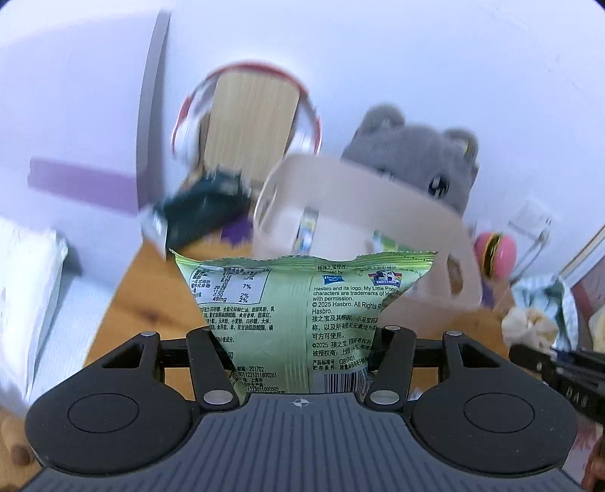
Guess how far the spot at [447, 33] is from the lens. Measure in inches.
About 12.0in.

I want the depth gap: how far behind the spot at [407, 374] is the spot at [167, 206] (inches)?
About 10.3in.

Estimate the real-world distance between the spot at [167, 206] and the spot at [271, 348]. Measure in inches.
About 11.9in.

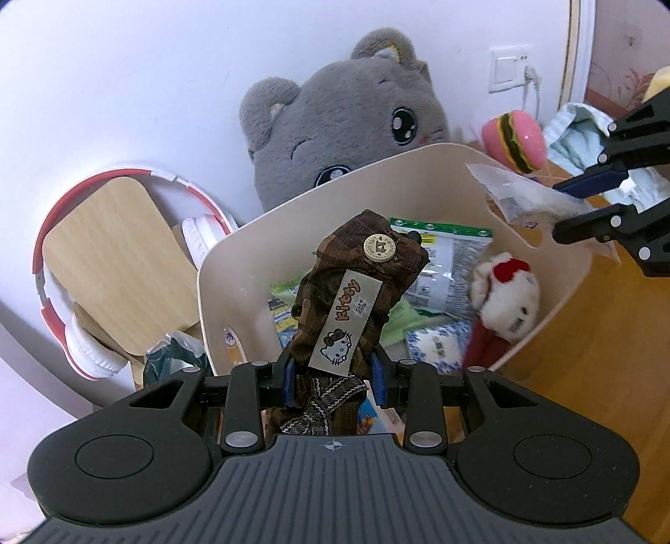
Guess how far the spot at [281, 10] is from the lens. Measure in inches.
About 8.6in.

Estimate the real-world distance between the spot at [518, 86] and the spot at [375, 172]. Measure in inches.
About 18.2in.

